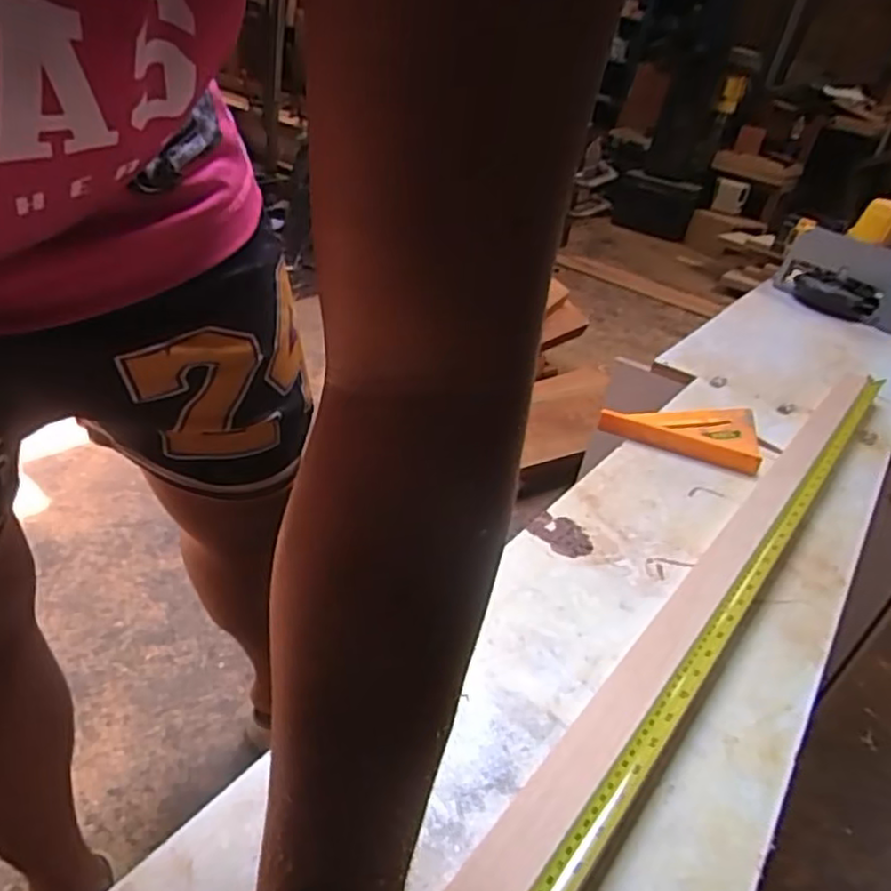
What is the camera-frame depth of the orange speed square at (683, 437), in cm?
83.9
